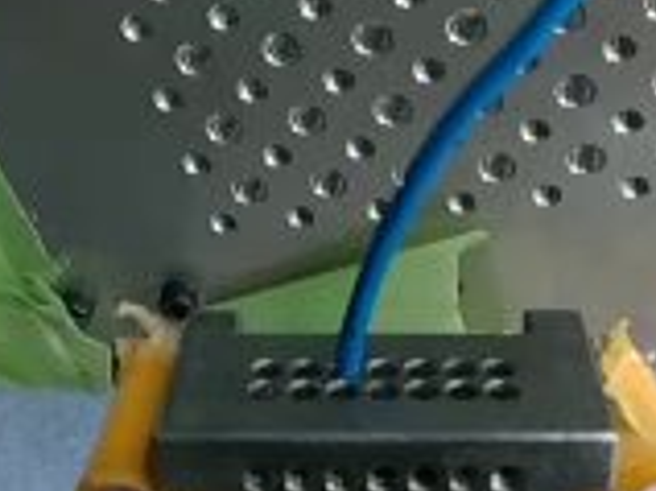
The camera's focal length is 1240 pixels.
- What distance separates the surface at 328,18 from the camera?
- From the lens, the surface at 328,18 is about 26.0 centimetres away.
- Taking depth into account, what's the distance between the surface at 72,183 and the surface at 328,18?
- The surface at 328,18 lies at a distance from the surface at 72,183 of about 8.6 centimetres.
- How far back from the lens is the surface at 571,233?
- The estimated depth of the surface at 571,233 from the camera is 29.7 centimetres.
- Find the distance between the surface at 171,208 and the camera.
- From the lens, the surface at 171,208 is about 31.0 centimetres away.
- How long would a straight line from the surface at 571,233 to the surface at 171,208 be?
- The estimated distance from the surface at 171,208 to the surface at 571,233 is 9.9 centimetres.
